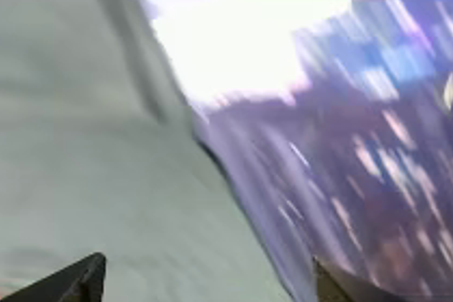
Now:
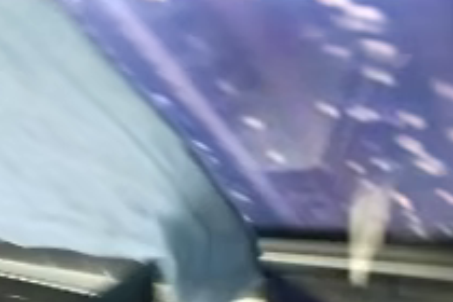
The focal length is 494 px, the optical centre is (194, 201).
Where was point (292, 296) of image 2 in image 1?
on the gripper
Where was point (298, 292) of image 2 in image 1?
on the gripper
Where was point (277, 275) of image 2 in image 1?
on the gripper
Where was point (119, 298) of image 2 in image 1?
on the gripper
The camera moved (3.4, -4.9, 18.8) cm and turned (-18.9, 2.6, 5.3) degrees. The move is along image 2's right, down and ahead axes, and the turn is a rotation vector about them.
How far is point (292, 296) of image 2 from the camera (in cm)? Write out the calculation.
Match in image 1: it moves with the camera, so can't triangulate
Depth ≈ 13.1 cm
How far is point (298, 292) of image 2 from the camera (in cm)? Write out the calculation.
Match in image 1: it moves with the camera, so can't triangulate
Depth ≈ 13.3 cm
